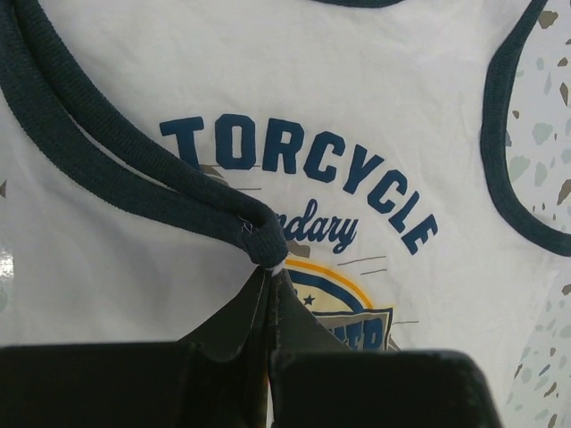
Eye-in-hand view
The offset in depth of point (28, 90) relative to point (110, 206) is -0.9 inches.
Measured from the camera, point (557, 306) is 12.5 inches away.
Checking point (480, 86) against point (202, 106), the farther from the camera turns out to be point (480, 86).
